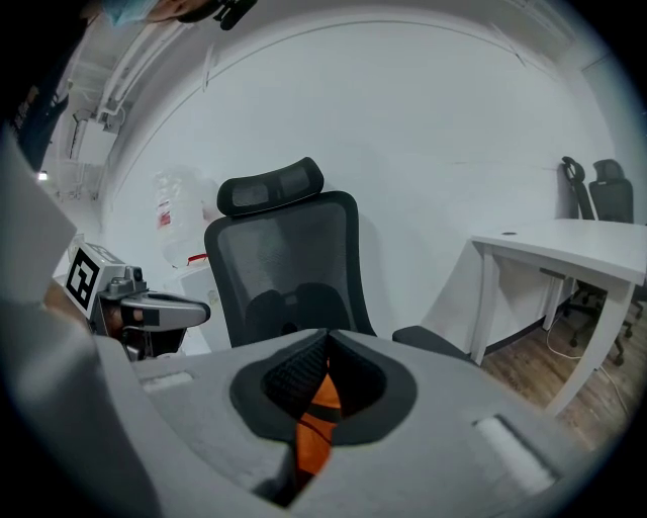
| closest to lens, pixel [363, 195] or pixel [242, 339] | pixel [242, 339] |
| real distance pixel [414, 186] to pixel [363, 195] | 21.8 cm |
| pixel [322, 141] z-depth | 56.2 cm |
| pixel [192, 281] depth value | 49.9 cm |
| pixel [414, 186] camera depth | 54.0 cm |
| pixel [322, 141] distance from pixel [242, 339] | 81.4 cm |
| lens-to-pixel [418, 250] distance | 58.3 cm |
